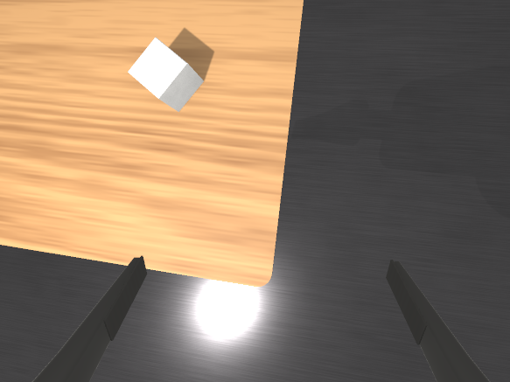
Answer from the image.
In the tool frame, what's the up/down move from the current aim to the cube? up: 5.4 centimeters
What's the depth of the cube in this frame? around 22.5 centimeters
Calculate the end-effector-frame translation, excluding approach, that aligns the gripper with point (503, 84). right: 18.1 centimeters, up: 4.7 centimeters
